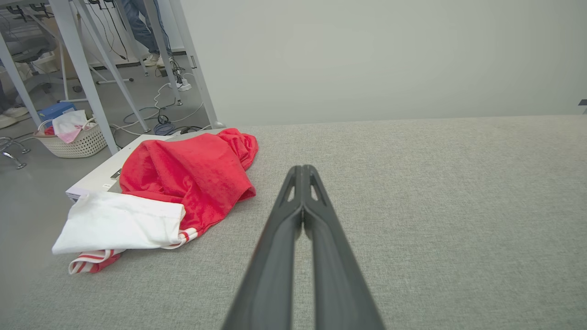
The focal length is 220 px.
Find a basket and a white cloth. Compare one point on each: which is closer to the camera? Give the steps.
Basket: pixel (88, 143), depth ≈ 109.5 cm
White cloth: pixel (117, 221), depth ≈ 24.2 cm
Compare the depths: 24.2 < 109.5
Answer: white cloth
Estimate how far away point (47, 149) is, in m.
1.258
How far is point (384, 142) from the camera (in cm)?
37.7
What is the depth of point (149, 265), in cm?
24.0
